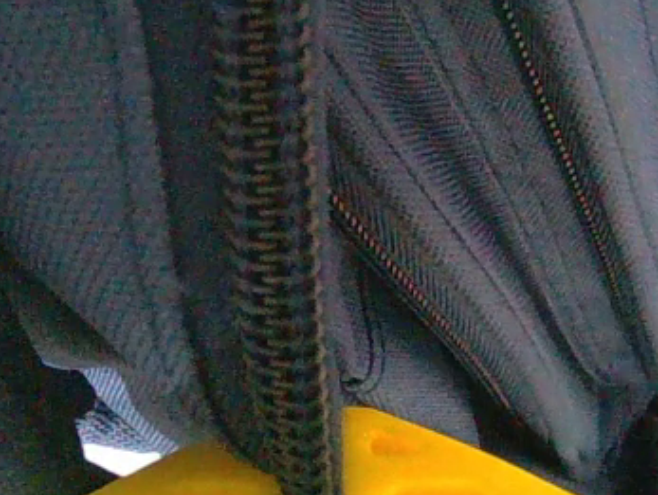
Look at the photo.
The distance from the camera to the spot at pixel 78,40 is 68 mm.
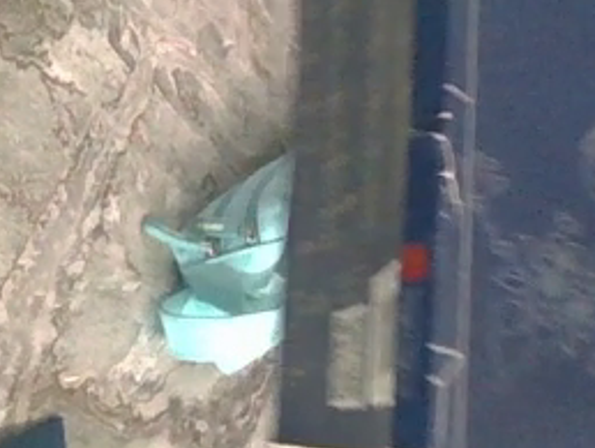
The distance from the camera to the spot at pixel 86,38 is 400 mm.
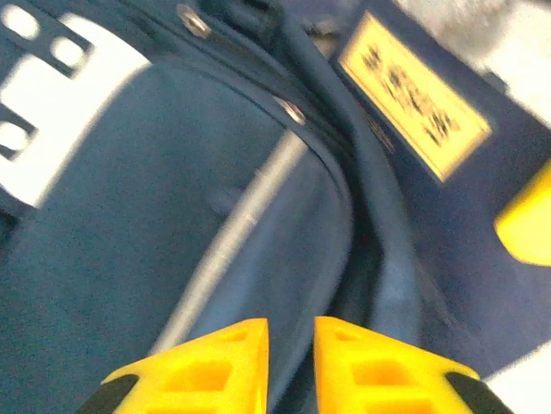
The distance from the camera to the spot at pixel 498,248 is 159 mm.
